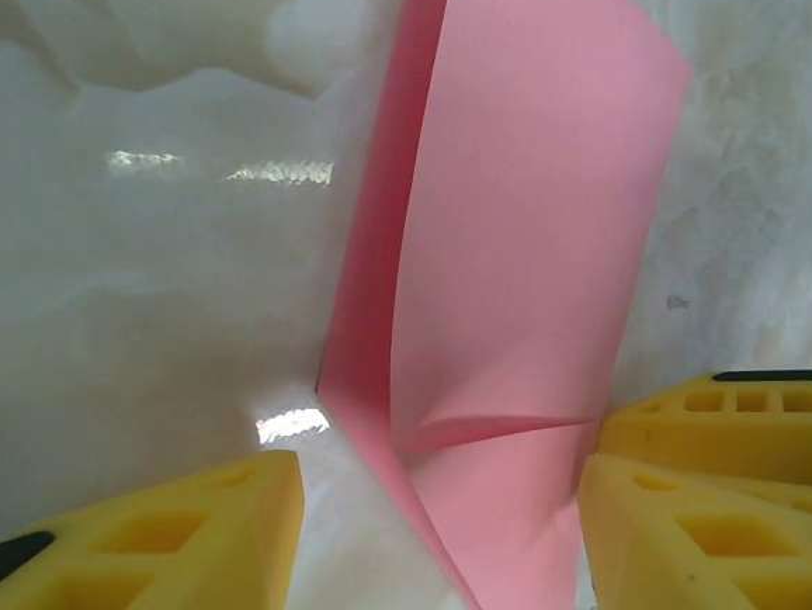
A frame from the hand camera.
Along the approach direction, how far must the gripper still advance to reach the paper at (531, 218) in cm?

5.1cm forward.

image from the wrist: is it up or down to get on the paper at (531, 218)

Move up in the image.

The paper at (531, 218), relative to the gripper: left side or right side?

Right, judging by the image.

